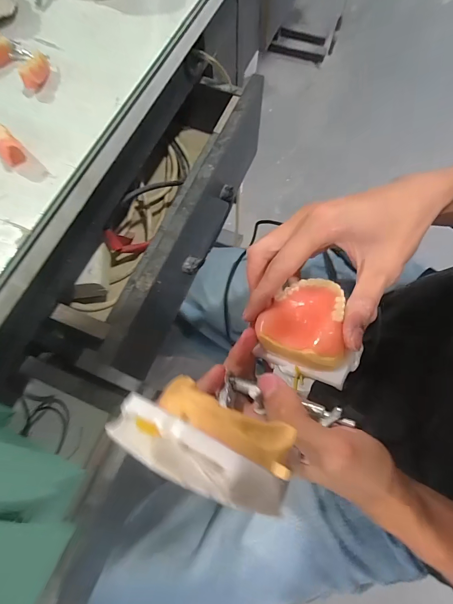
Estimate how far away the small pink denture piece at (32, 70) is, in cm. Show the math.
Edge pixels: (34, 53), (34, 93)
True size ≈ 3.0 cm
Size in pixels = 93 - 53 = 40 px
Focal length ≈ 320 px
Depth = focal length · true size / size in pixels = 320 · 3.0 / 40 = 24.0 cm
